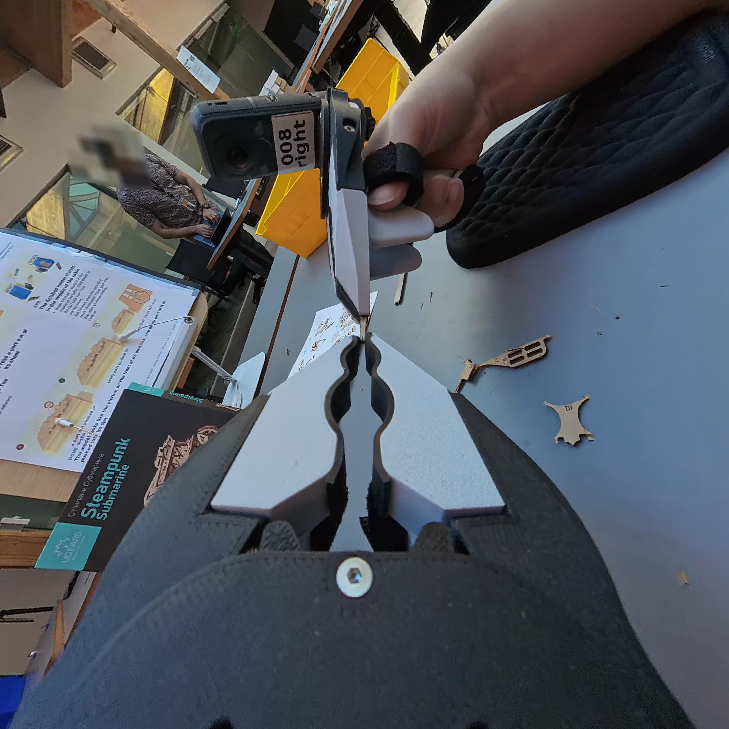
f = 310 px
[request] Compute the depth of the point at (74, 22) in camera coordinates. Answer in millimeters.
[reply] It's about 4031 millimeters away.
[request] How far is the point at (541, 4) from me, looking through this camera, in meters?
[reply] The camera is 0.178 meters from the point at (541, 4).
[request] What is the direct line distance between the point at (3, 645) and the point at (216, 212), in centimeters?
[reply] It's about 432.8 centimeters.
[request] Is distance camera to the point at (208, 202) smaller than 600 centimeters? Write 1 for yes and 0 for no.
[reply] 1
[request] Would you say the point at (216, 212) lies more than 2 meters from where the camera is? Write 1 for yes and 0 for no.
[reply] 1
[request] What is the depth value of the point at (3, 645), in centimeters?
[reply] Approximately 275.1 centimeters.
